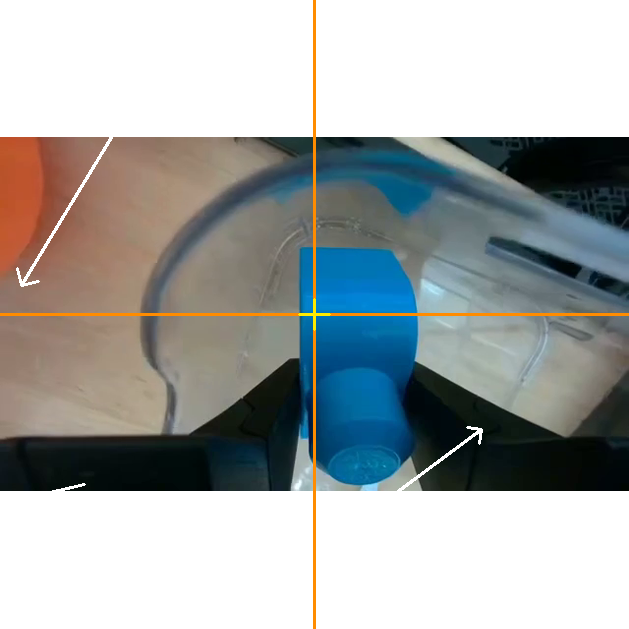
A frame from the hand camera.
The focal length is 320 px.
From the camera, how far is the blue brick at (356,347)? 8.3 centimetres.
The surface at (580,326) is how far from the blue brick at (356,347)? 14.8 centimetres.
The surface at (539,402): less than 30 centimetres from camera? Yes.
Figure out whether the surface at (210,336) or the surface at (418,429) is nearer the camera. The surface at (418,429).
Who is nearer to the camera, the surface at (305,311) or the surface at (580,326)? The surface at (305,311).
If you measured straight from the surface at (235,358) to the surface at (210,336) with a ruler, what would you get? 1.7 centimetres.
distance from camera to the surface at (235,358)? 16.1 centimetres.
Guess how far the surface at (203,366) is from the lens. 16.2 centimetres.
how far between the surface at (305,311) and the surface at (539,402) 16.9 centimetres.
